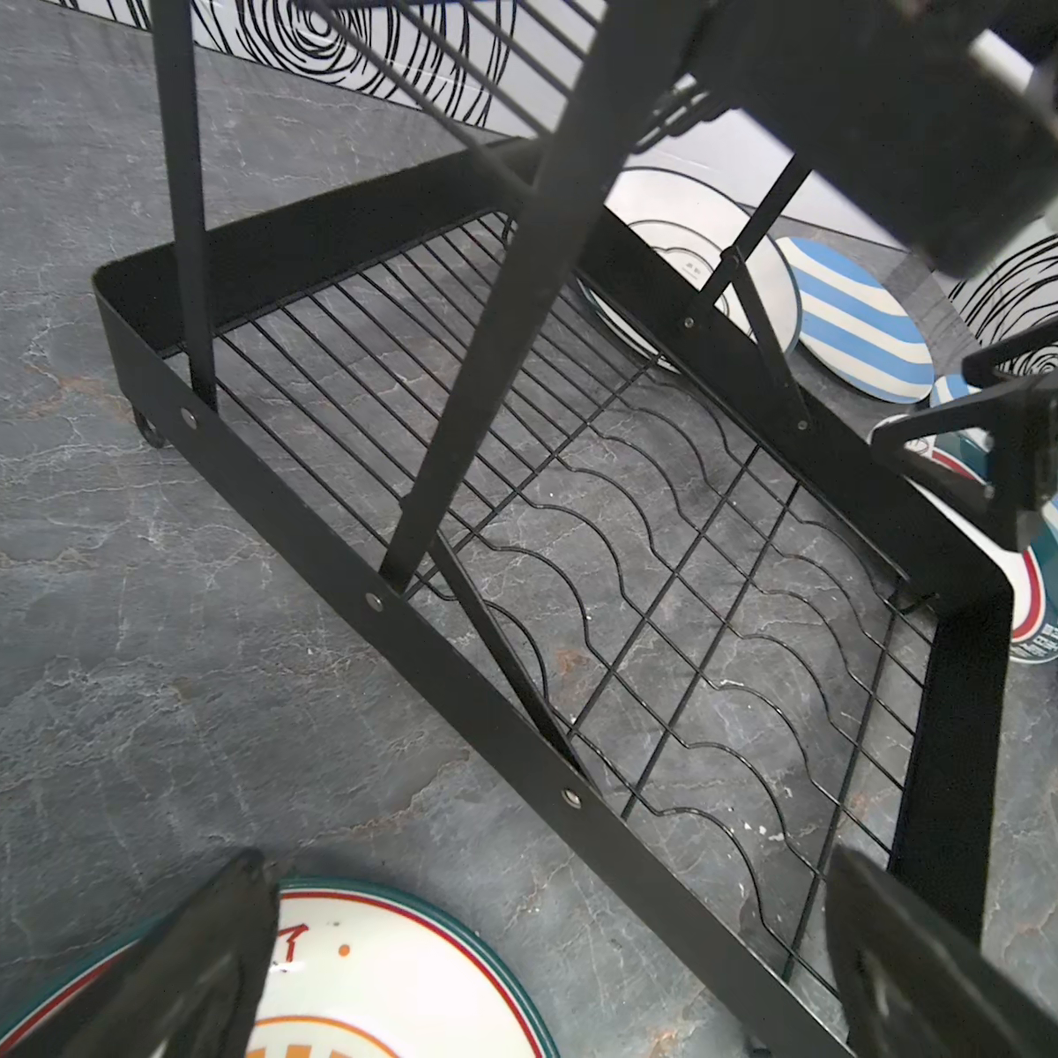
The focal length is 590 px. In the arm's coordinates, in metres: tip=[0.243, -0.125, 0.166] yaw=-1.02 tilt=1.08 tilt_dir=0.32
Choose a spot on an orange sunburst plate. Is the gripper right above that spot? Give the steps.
Orange sunburst plate: pixel (371, 971)
Going straight down, the gripper lands at: (394, 901)
Gap right in the image ≈ -0.003 m
Gap up in the image ≈ -0.019 m
Image right, in the arm's axes = (cos(yaw), sin(yaw)) = (cos(-1.02), sin(-1.02)) = (0.523, -0.852)
Image up, in the arm's axes = (-sin(yaw), cos(yaw)) = (0.852, 0.523)
Move = gap right × image right + gap up × image up = -0.003 × (0.523, -0.852) + (-0.019) × (0.852, 0.523) = (-0.018, -0.007) m
Target = tip + move = (0.243, -0.125) + (-0.018, -0.007) = (0.225, -0.132) m
Length of the move = √((-0.018)² + (-0.007)²) = 0.019 m
Lined up (within 0.02 m)? 0.019 < 0.02, so yes
